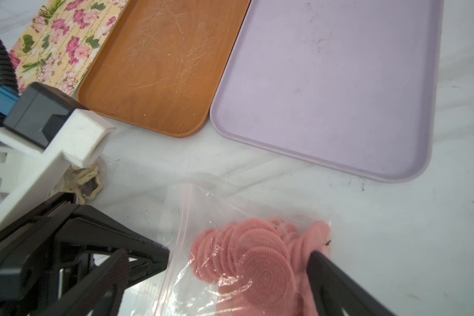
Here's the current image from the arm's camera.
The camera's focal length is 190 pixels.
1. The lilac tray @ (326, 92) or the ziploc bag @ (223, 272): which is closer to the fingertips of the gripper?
the ziploc bag
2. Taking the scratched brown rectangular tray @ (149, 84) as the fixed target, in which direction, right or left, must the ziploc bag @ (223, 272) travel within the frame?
left
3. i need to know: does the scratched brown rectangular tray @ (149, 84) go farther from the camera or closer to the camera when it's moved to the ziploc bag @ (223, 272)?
closer
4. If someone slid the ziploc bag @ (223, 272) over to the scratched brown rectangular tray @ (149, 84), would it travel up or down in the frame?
up
